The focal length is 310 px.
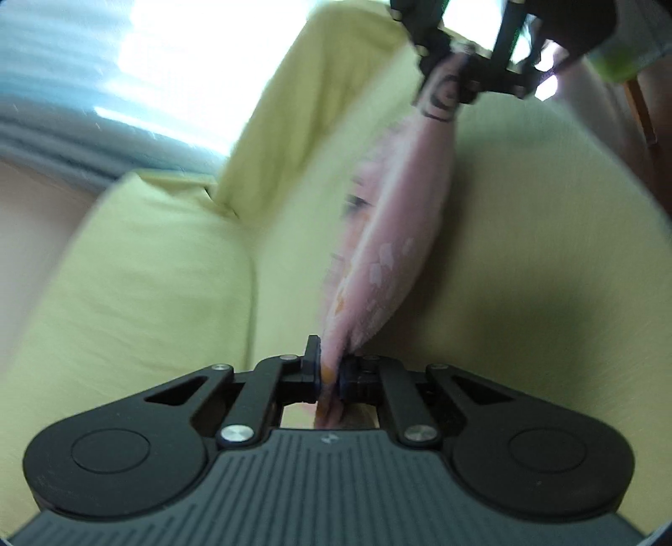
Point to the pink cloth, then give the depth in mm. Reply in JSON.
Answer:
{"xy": [391, 235], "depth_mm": 123}

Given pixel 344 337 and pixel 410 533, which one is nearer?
pixel 410 533

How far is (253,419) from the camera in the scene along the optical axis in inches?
2.67

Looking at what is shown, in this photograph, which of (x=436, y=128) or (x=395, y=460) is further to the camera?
(x=436, y=128)

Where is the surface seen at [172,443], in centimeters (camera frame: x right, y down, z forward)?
(-3.5, 3.6, 5.5)

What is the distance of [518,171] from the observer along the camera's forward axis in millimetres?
181

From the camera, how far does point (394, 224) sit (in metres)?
0.123

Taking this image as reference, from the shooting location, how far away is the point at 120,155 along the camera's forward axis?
2.862ft

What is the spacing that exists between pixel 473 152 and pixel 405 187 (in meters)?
0.151

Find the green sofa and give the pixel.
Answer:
[147,273]

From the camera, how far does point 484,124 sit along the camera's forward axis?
0.220 m

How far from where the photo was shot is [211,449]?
0.190 feet

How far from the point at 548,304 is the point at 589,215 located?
57 mm

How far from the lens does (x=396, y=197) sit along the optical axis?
12.2 cm

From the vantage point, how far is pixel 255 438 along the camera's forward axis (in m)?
0.061

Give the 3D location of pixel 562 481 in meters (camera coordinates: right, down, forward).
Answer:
(0.045, 0.040, 0.038)

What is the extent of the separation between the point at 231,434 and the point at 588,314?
0.164 metres

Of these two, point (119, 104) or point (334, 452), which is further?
point (119, 104)

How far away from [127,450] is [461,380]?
3.58 inches
